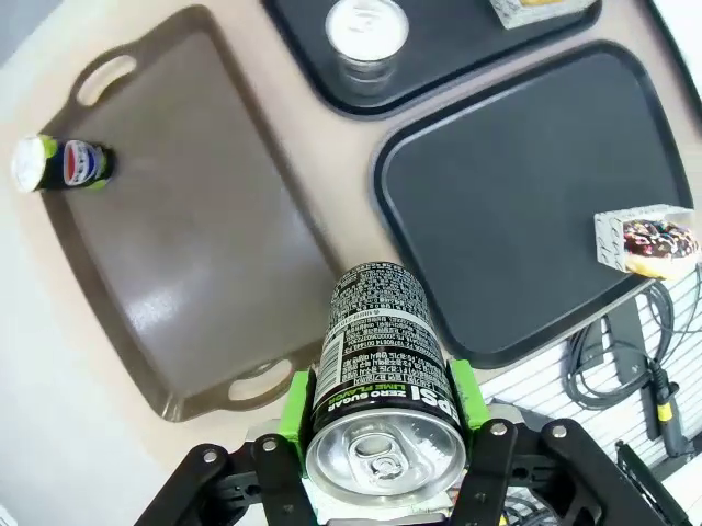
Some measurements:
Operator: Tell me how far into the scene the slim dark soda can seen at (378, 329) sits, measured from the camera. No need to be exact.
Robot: Somewhere near 15cm.
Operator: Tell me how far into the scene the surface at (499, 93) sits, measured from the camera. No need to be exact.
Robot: Somewhere near 34cm.
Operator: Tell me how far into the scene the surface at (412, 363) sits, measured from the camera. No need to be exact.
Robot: Somewhere near 13cm.
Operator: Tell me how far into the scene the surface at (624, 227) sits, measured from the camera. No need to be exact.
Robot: Somewhere near 32cm.
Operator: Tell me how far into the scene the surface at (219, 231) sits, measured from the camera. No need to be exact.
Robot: Somewhere near 38cm.
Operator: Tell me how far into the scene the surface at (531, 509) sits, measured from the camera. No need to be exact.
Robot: Somewhere near 60cm.
